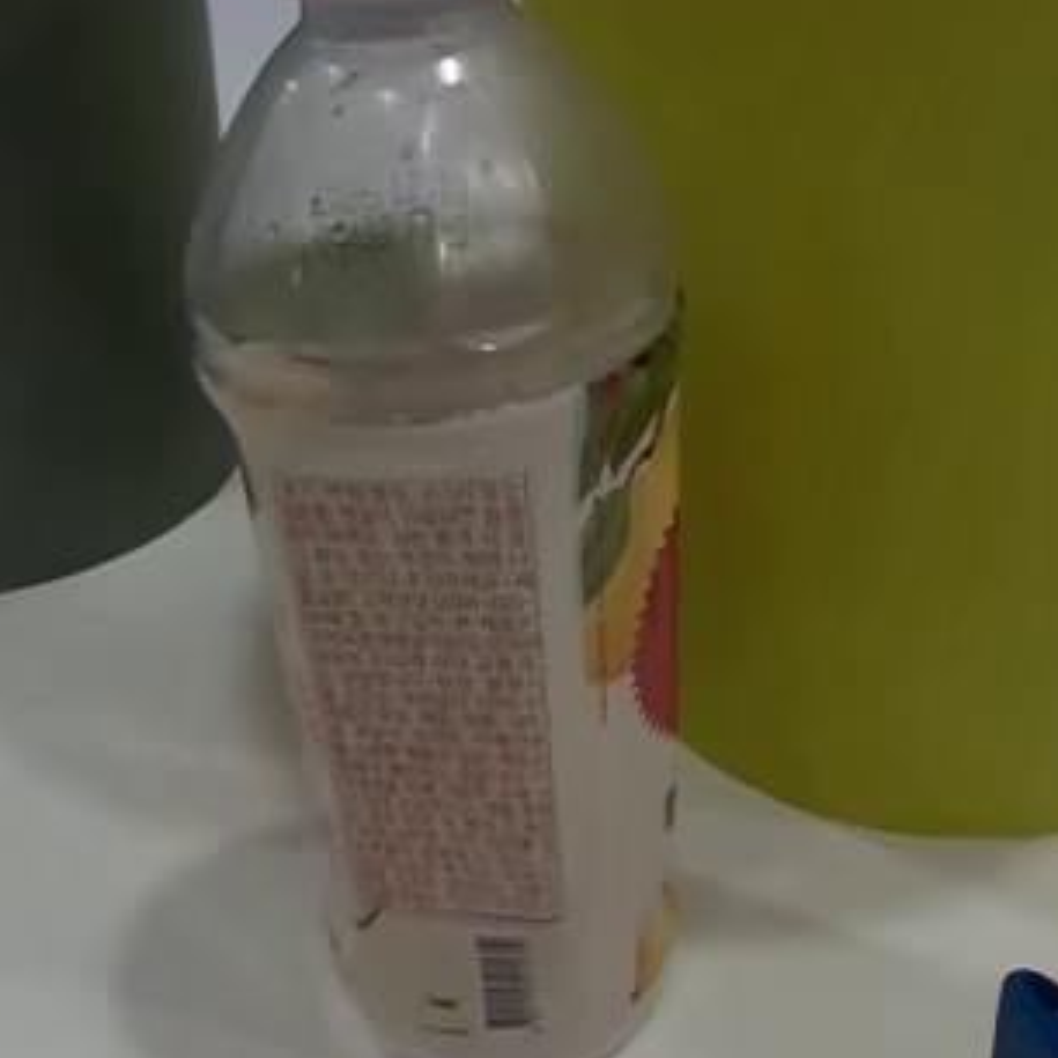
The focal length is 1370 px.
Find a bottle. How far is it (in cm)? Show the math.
Position in the image: (452, 456)
Edges: (233, 434), (677, 378)
Apparent size = √((677 − 233)² + (434 − 378)²) = 448 px
True size ≈ 5.9 cm
Depth = focal length × true size ÷ apparent size = 1370 × 5.9 ÷ 448 = 18.0 cm
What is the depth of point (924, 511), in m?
0.24
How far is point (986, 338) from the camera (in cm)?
21.1
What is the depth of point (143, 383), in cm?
38.0
